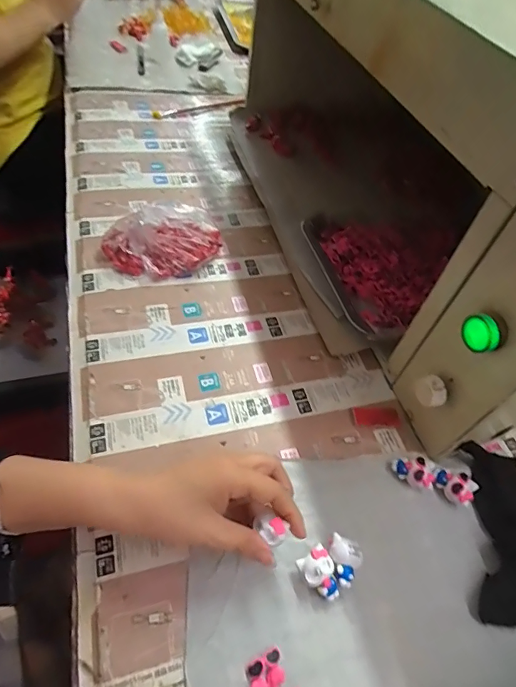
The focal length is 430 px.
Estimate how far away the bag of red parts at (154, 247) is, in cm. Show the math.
Opposite edges: (101, 242), (223, 242)
Real span: about 14.3 cm
Span in the image = 223 - 101 = 122 px
Depth = focal length * real span / span in the image = 430 * 14.3 / 122 = 50.4 cm
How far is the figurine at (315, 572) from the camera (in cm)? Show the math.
Opposite edges: (309, 552), (337, 597)
Real span: about 3.9 cm
Span in the image = sqrt((337 - 309)^2 + (597 - 552)^2) = 53 px
Depth = focal length * real span / span in the image = 430 * 3.9 / 53 = 31.6 cm
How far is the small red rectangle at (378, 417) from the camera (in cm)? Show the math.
Opposite edges: (352, 417), (399, 417)
Real span: about 4.5 cm
Span in the image = 399 - 352 = 47 px
Depth = focal length * real span / span in the image = 430 * 4.5 / 47 = 41.2 cm
